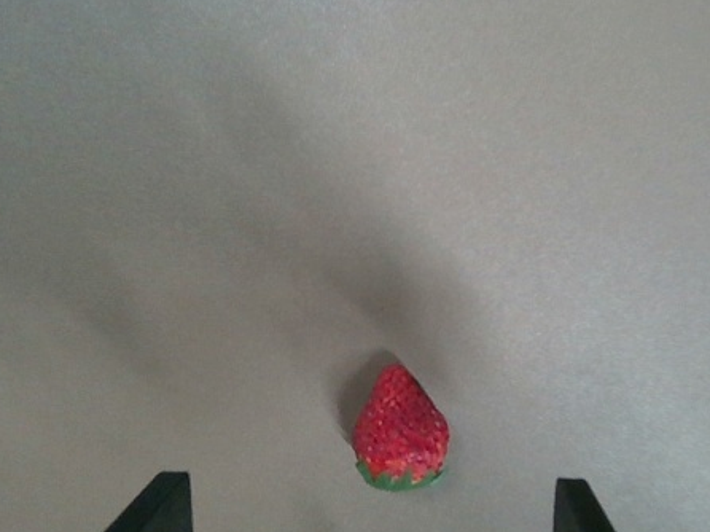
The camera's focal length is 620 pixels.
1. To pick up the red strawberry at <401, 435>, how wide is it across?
2.9 centimeters
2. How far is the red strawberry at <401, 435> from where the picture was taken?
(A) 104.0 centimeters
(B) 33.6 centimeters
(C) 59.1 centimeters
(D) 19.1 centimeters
(D) 19.1 centimeters
